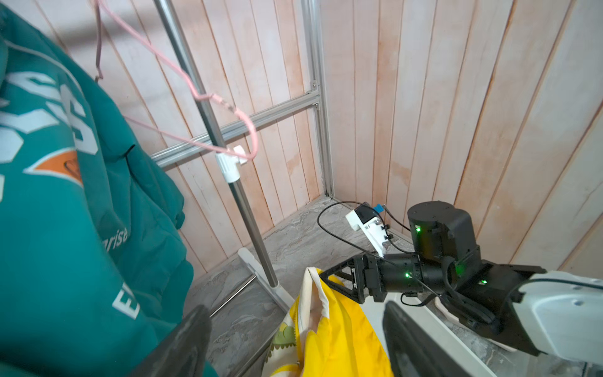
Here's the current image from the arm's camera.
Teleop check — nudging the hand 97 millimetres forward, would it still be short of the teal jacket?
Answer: nope
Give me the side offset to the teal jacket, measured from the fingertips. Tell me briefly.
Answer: 151 millimetres to the left.
